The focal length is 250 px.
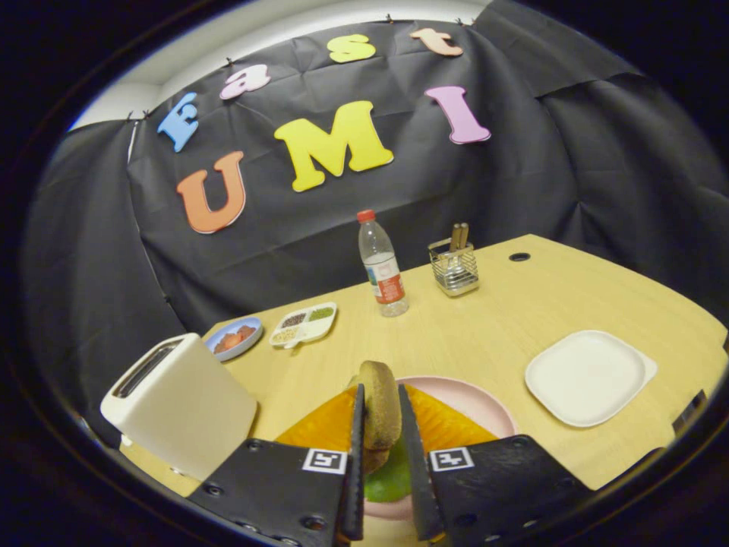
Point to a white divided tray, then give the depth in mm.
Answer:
(304, 325), 532 mm

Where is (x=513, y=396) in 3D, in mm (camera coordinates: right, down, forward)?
(153, 150, 189)

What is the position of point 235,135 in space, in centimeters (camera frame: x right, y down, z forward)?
(-50.2, -59.1, 67.3)

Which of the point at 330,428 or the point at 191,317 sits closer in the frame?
the point at 330,428

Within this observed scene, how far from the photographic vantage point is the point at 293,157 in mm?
718

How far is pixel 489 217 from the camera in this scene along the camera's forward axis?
2.592ft

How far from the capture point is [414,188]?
0.757m

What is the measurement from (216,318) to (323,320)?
621mm

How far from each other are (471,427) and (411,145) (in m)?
0.859

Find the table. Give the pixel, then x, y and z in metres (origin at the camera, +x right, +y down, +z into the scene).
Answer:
[495,334], at (0.189, 0.102, 0.308)

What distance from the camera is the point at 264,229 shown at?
2.563 ft

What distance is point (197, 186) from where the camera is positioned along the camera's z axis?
0.715 metres

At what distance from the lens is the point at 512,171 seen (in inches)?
27.72

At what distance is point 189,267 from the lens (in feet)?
2.569

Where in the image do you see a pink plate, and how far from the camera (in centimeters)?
(472,399), 19.5 centimeters

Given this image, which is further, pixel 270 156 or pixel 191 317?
pixel 191 317

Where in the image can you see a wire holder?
(454, 267)

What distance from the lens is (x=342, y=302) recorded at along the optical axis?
633 mm

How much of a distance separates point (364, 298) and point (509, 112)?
0.955 meters

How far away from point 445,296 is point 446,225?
0.412 metres

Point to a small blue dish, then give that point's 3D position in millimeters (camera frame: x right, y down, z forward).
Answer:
[235, 337], at (-348, 190, 561)

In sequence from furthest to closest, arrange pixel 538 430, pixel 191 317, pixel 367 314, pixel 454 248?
pixel 191 317
pixel 367 314
pixel 454 248
pixel 538 430
